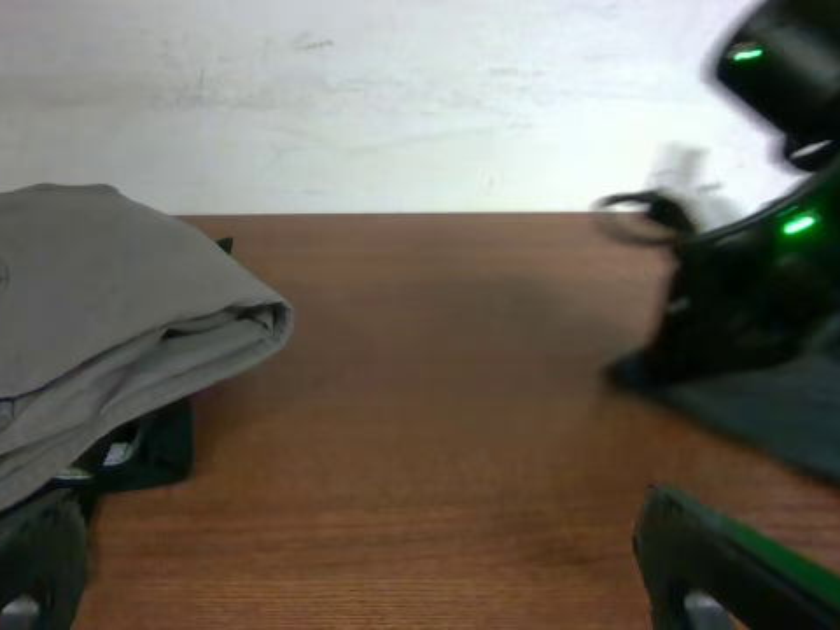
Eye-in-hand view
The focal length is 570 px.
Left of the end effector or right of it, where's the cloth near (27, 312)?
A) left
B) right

A

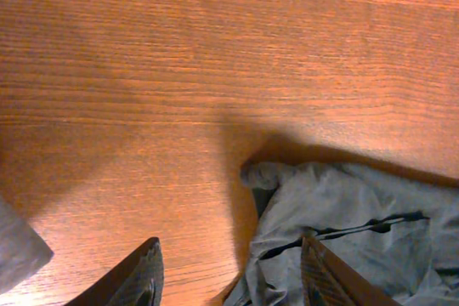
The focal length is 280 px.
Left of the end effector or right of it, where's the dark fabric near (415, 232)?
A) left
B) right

B

